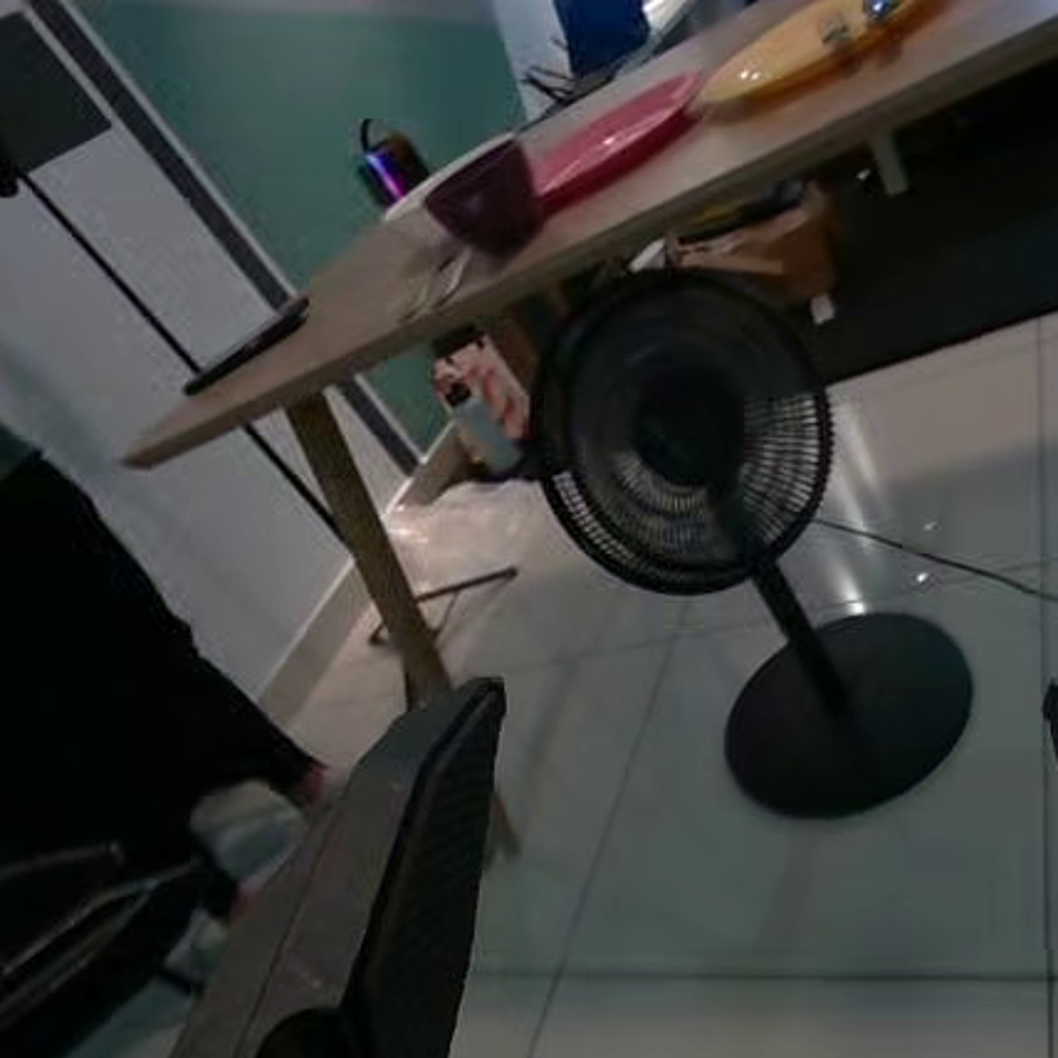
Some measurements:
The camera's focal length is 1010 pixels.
**4 cm wide hole, the dark bowl pass or not
Yes or no?**
No.

